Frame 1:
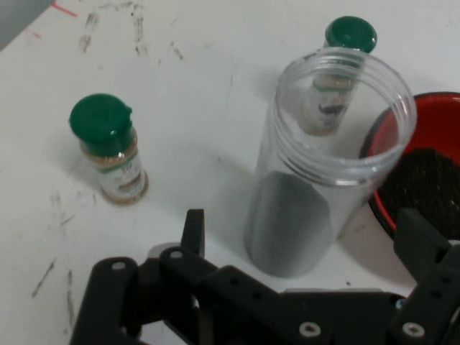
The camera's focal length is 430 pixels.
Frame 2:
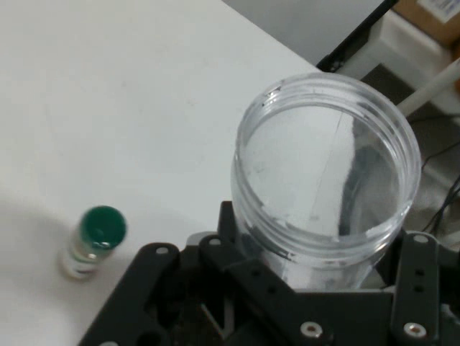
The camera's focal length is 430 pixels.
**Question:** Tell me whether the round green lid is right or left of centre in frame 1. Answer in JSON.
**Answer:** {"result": "right"}

